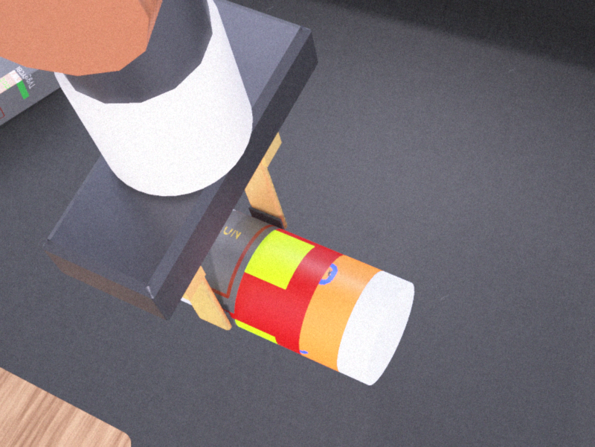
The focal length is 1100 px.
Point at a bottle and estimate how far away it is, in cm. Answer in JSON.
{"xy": [308, 296], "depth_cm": 50.9}
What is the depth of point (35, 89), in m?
0.871
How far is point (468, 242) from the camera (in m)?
0.820
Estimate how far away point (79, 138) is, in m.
0.869
